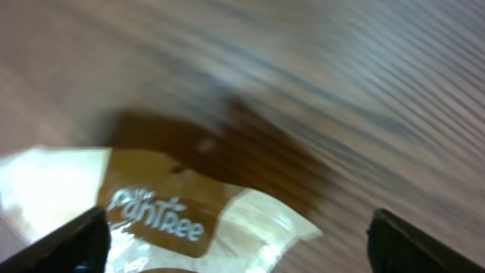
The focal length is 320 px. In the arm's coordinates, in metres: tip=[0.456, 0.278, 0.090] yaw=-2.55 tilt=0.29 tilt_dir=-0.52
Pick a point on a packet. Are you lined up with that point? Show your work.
Packet: at (205, 232)
Spot straight below the gripper: (258, 140)
Gap right in the image ≈ -0.023 m
Gap up in the image ≈ -0.039 m
Image right, in the arm's axes = (cos(yaw), sin(yaw)) = (cos(-2.55), sin(-2.55)) = (-0.830, -0.558)
Image up, in the arm's axes = (-sin(yaw), cos(yaw)) = (0.558, -0.830)
Move = gap right × image right + gap up × image up = -0.023 × (-0.830, -0.558) + (-0.039) × (0.558, -0.830) = (-0.003, 0.045) m
Target = tip + move = (0.456, 0.278) + (-0.003, 0.045) = (0.453, 0.323) m
Length of the move = √((-0.003)² + 0.045²) = 0.045 m
Lined up (within 0.02 m)? 0.045 ≥ 0.02, so no
